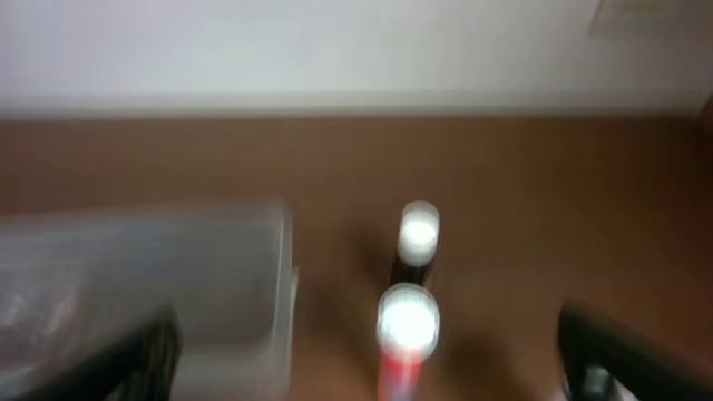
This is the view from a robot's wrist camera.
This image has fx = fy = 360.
how far left or right do the fingers have to go to be in line with the dark bottle
(Unit: mm) Roughly is fine. Return JSON. Positive means right.
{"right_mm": 51}
The dark bottle: how far in front of the fingers, along the direction the hand points, in mm? Roughly is fine. Return JSON.
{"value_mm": 180}
